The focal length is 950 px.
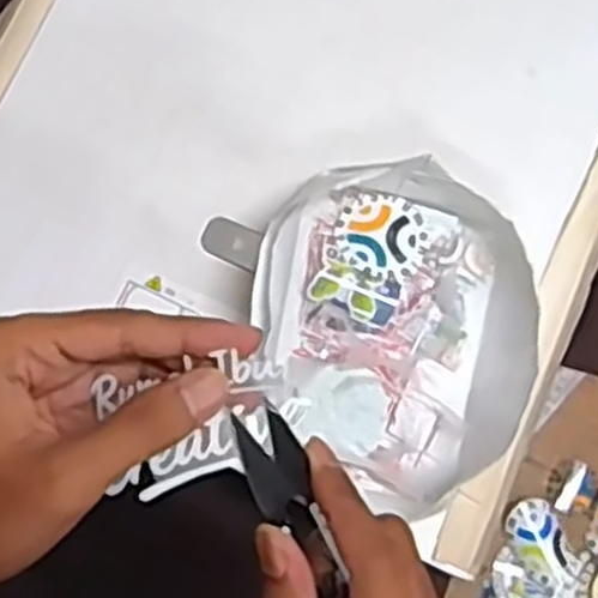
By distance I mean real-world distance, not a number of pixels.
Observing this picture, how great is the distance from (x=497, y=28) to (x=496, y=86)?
41mm

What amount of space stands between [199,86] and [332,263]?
5.50 inches

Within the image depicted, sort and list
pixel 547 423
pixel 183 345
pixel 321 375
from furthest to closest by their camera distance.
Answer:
pixel 547 423 → pixel 321 375 → pixel 183 345

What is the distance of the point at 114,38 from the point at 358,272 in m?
0.212

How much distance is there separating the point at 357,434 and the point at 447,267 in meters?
0.111

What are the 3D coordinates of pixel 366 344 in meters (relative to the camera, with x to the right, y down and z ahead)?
(0.038, 0.026, 0.569)

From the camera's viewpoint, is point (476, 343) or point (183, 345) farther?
point (476, 343)

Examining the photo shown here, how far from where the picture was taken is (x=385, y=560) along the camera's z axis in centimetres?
32.9

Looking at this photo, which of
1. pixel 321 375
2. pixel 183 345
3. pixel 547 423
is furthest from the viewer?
pixel 547 423

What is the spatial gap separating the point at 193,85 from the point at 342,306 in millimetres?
166

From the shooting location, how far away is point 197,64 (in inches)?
23.19

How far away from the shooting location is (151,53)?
1.920ft

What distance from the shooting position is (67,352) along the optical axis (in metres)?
0.334

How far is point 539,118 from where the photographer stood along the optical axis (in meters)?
0.612

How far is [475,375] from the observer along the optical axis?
1.905 feet

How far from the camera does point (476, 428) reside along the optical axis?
569mm

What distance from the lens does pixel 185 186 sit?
0.580 meters

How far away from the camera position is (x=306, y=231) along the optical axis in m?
0.573

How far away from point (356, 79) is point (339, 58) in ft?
0.058

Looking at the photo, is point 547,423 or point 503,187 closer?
point 503,187

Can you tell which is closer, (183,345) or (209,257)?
(183,345)

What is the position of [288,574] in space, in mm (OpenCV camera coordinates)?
(-5, 96, 345)

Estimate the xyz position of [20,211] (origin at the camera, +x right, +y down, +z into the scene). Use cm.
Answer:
(-17.0, -5.3, 56.5)
